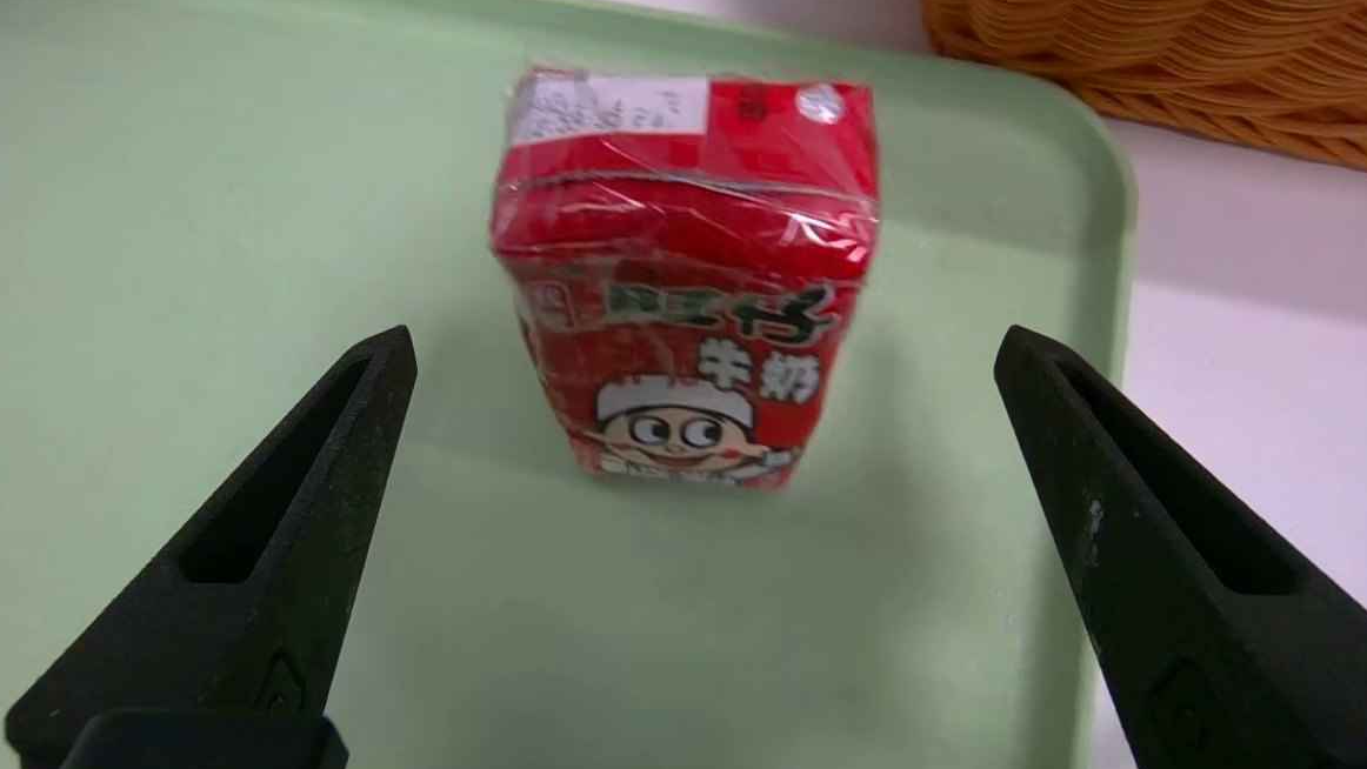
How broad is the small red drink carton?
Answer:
Around 44 mm
